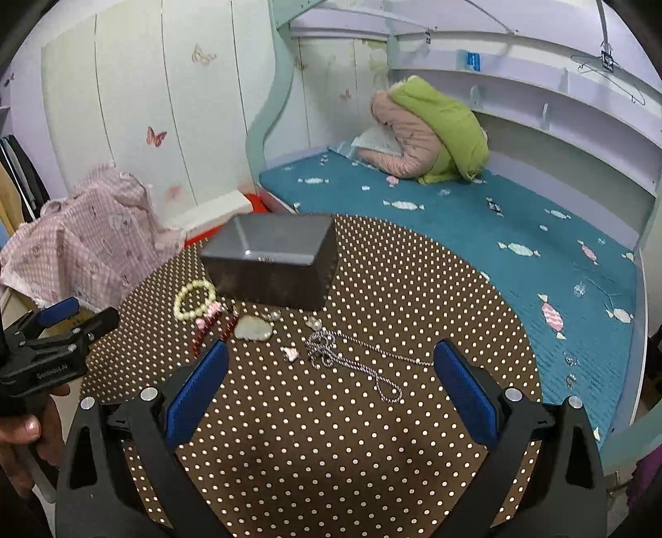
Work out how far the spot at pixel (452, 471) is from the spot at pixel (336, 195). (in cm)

110.0

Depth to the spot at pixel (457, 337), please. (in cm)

23.0

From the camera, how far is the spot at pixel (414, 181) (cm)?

119.4

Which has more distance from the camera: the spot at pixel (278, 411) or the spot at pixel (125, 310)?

spot at pixel (125, 310)

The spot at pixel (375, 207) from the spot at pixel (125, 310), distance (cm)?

92.6

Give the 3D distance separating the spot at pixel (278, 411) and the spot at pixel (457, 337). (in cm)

18.5

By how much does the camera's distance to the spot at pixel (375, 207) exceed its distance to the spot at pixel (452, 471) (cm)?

87.8

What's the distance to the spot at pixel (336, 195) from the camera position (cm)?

111.8

